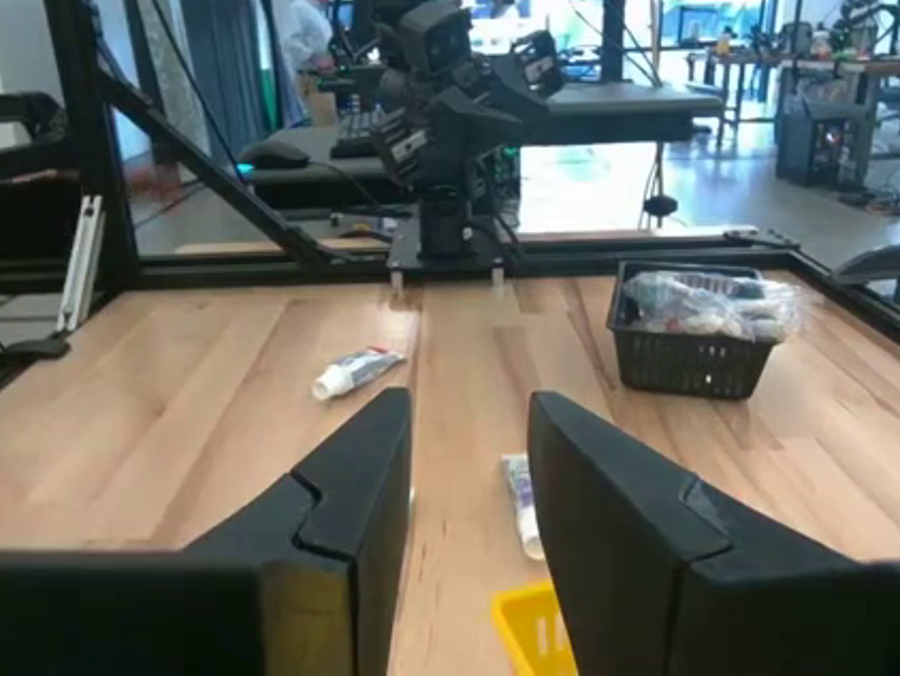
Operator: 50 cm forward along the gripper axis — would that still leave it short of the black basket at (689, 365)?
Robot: no
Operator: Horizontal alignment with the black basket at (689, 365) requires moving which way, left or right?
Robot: right
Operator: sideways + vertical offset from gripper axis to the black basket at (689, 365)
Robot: right: 17.6 cm; down: 15.5 cm
